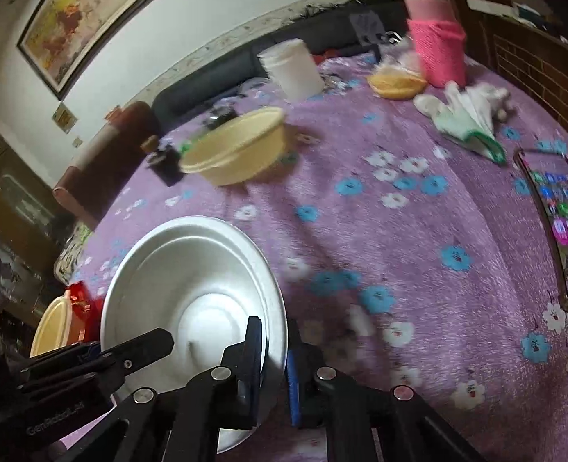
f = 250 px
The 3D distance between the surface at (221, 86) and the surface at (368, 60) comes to 114 centimetres.
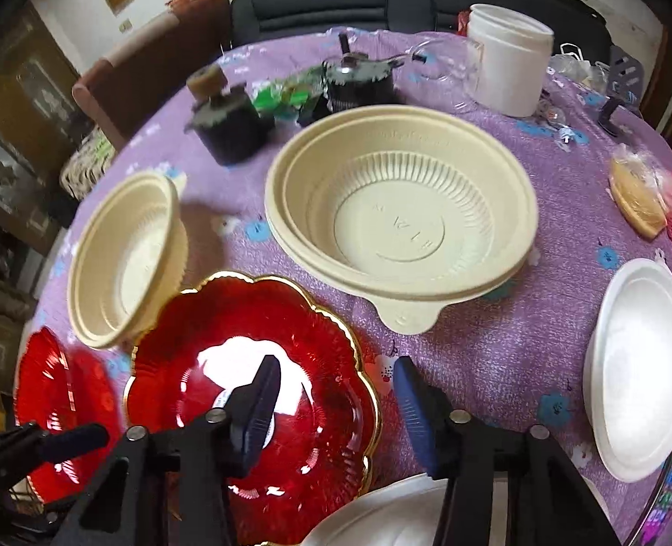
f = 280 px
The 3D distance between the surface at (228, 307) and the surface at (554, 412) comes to 21 centimetres.
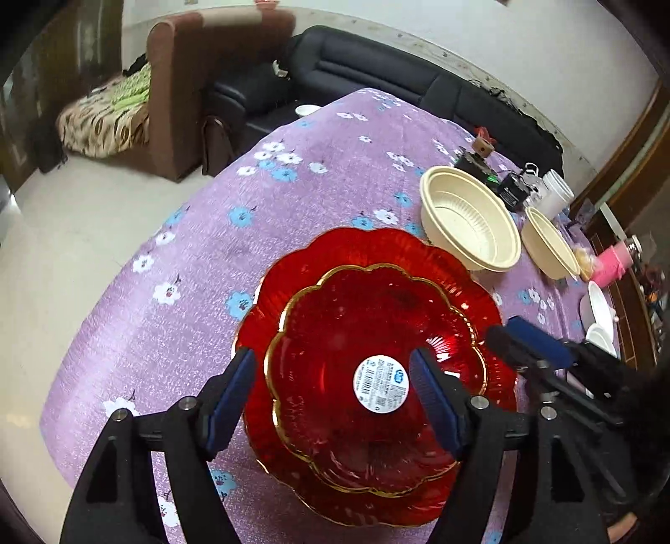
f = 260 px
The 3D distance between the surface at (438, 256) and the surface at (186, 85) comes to 125 centimetres.
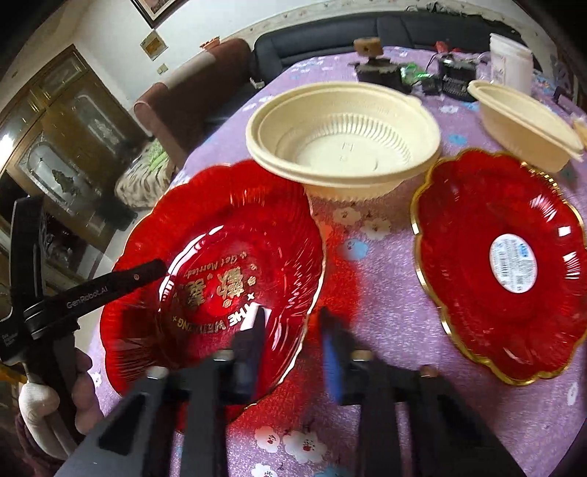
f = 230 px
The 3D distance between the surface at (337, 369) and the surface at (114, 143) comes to 337 centimetres.
